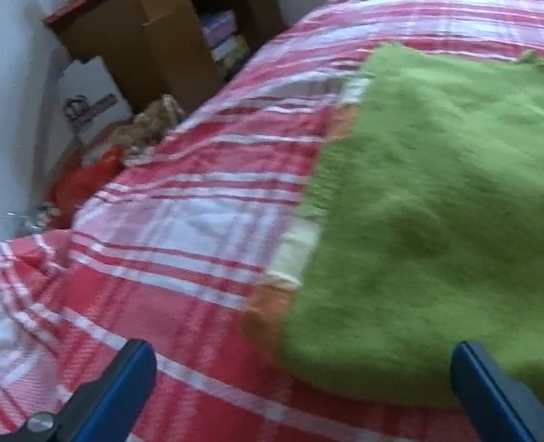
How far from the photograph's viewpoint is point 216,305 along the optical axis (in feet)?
0.578

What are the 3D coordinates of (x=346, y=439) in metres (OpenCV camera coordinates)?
(0.026, 0.080, 0.119)

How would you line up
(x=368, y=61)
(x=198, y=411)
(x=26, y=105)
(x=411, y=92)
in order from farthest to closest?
(x=26, y=105), (x=368, y=61), (x=411, y=92), (x=198, y=411)

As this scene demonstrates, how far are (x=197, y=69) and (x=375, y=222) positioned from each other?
1.577 m

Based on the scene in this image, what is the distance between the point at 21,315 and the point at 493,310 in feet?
0.896

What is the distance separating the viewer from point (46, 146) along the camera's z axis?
1463 mm

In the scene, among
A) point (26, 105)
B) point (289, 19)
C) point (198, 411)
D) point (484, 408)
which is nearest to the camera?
point (484, 408)

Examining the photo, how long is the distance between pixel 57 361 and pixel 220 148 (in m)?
0.183

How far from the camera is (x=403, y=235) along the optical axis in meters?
0.143

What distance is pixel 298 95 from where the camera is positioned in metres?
0.296

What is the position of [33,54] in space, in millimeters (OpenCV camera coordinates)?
(-1071, -744, 1318)

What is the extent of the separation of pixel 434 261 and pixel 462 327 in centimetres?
2.9

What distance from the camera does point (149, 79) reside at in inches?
56.44

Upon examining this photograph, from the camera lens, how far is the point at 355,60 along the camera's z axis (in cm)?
31.9

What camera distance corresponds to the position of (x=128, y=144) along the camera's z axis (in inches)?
55.06

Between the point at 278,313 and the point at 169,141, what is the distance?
0.833 ft

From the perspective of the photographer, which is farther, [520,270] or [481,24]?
[481,24]

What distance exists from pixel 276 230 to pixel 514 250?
116 millimetres

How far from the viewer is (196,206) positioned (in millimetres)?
234

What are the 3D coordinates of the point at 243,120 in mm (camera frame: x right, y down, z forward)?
(-23, -80, 292)

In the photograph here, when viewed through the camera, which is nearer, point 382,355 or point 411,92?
point 382,355

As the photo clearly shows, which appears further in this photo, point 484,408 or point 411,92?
point 411,92

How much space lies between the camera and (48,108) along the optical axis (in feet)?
4.740
